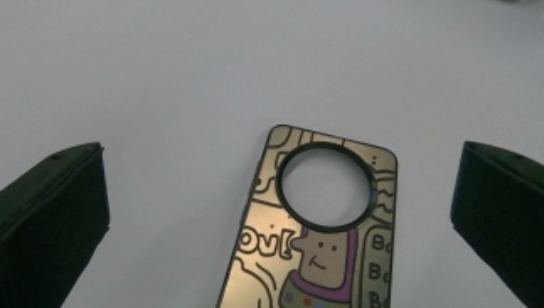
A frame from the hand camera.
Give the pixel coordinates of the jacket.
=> I can't spot any jacket.
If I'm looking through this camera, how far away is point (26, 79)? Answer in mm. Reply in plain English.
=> Looking through the camera, point (26, 79) is about 248 millimetres away.
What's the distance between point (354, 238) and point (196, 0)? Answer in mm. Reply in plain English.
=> distance from point (354, 238) to point (196, 0) is roughly 233 millimetres
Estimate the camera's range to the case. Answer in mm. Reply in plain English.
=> The case has a depth from the camera of 188 millimetres.
